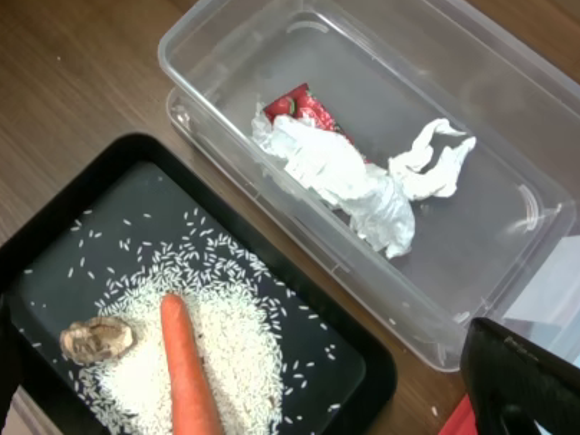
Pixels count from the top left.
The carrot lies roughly 10.0 in from the fingertips.
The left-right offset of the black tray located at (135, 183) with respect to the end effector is 3.5 in to the left.
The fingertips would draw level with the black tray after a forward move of 11.0 in.
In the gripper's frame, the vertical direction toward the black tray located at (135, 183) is down.
